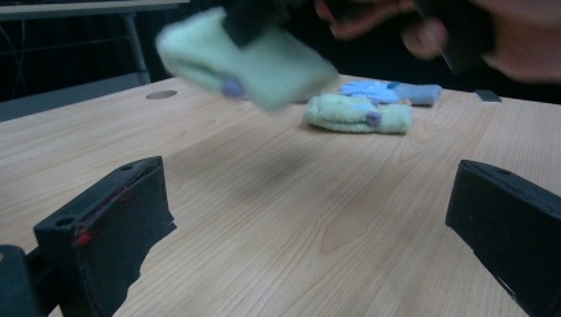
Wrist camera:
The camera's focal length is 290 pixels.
Shifting my gaze from the purple bobble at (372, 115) to the mitten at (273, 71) in this shot, do my eyes move left or right?
Answer:
left
If the photo were cut vertically halfway between the purple bobble and the mitten, would the mitten be on the left or right piece?
Answer:
left
If depth is the z coordinate along the optical axis, pointing away from the lens, is the depth of the purple bobble higher than that of the mitten?
Answer:
yes
Lowering the maximum range of a depth filter until one of the mitten or the purple bobble is dropped, which goes first?
Answer:
the purple bobble
